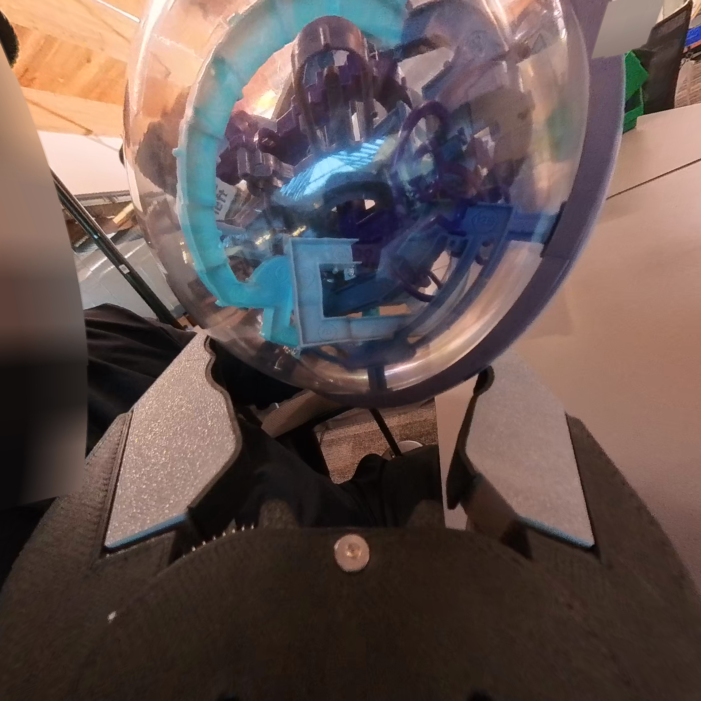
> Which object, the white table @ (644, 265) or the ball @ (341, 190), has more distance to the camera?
The white table is deeper.
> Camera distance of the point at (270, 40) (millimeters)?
Depth: 73 mm.
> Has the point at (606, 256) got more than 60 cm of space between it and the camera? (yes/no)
No.
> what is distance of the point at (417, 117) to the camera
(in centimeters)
Its depth is about 7.5 cm.
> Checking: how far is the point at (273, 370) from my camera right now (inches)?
I'd estimate 4.2 in.
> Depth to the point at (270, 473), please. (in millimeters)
Maybe 330 mm.
